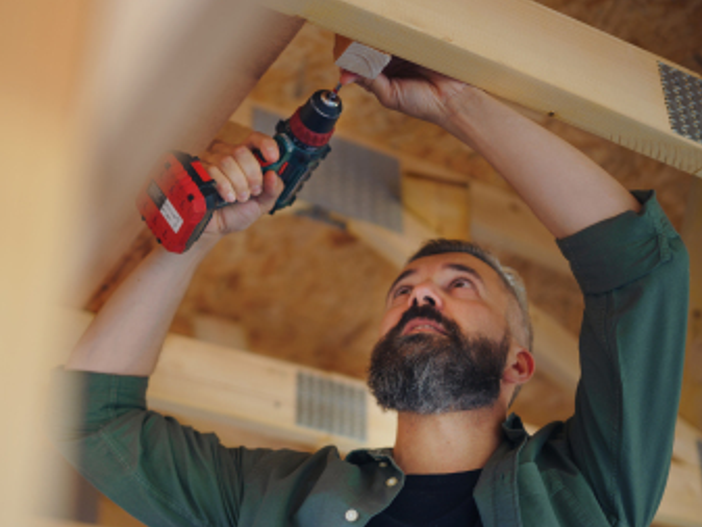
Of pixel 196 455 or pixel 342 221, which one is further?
pixel 342 221

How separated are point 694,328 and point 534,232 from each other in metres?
0.52

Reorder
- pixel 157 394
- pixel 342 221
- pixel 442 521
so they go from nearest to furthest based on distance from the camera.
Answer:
1. pixel 442 521
2. pixel 157 394
3. pixel 342 221

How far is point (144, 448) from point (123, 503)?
0.29 ft

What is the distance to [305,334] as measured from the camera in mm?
3296

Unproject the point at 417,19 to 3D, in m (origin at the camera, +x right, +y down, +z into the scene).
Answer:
(0.08, -0.28, 1.08)

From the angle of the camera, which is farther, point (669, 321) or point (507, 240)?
point (507, 240)

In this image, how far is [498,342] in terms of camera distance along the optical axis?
1.50 m

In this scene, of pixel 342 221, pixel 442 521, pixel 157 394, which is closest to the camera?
pixel 442 521

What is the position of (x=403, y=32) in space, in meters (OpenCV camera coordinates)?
(0.06, -0.27, 1.07)

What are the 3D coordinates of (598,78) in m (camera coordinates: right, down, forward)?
(0.32, -0.24, 1.22)

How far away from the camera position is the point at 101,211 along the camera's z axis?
1291 millimetres

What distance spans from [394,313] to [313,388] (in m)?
0.74

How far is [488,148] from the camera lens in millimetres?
1284

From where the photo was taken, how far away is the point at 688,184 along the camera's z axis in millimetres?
2598

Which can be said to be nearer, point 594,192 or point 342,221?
point 594,192

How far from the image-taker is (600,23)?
220 cm

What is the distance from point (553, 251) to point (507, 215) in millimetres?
168

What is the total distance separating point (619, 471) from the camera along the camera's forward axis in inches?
47.7

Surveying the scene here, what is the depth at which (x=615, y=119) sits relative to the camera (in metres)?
1.23

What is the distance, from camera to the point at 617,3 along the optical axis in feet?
7.16

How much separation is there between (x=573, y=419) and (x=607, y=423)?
0.09 meters

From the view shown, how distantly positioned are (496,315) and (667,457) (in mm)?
396
